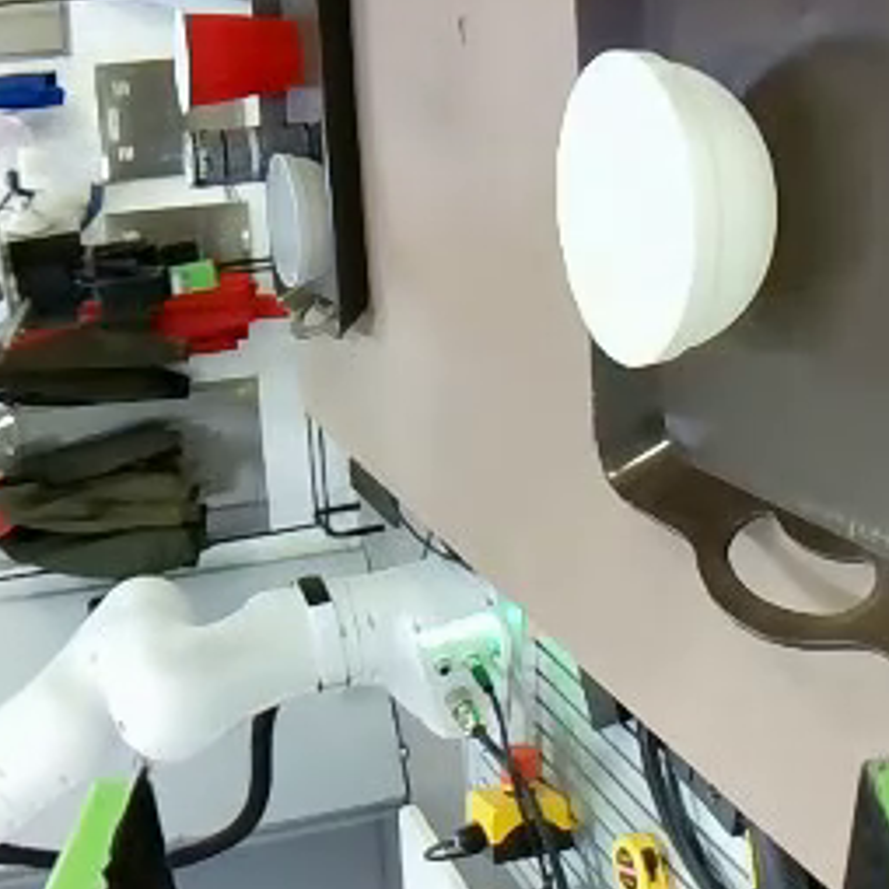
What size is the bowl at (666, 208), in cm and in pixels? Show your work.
True size ≈ 10.1 cm
Edge pixels: (666, 61), (666, 362)
Apparent size = 362 − 61 = 301 px
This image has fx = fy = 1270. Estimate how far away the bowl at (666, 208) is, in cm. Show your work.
Depth = focal length × true size ÷ apparent size = 1270 × 10.1 ÷ 301 = 42.6 cm
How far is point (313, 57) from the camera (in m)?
0.997
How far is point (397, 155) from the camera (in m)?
0.896
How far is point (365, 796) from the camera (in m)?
5.279
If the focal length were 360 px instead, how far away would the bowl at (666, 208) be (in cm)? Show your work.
Depth = focal length × true size ÷ apparent size = 360 × 10.1 ÷ 301 = 12.1 cm
